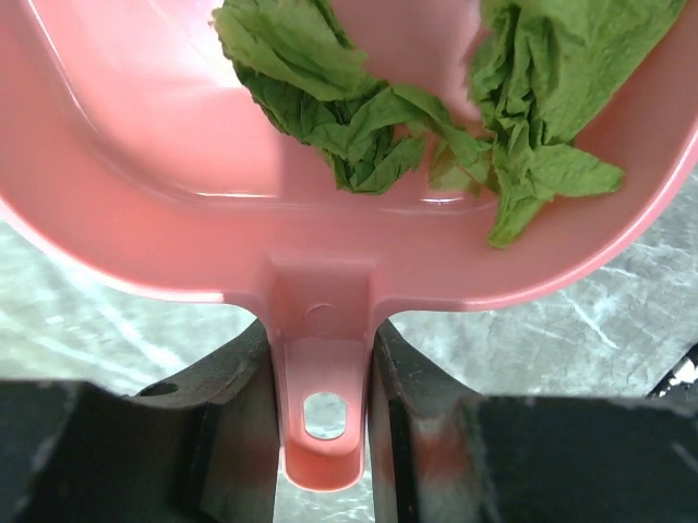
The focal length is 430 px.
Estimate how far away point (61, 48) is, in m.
0.100
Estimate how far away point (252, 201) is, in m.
0.126
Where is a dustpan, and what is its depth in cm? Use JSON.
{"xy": [146, 173], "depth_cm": 12.0}
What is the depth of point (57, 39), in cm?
9.8
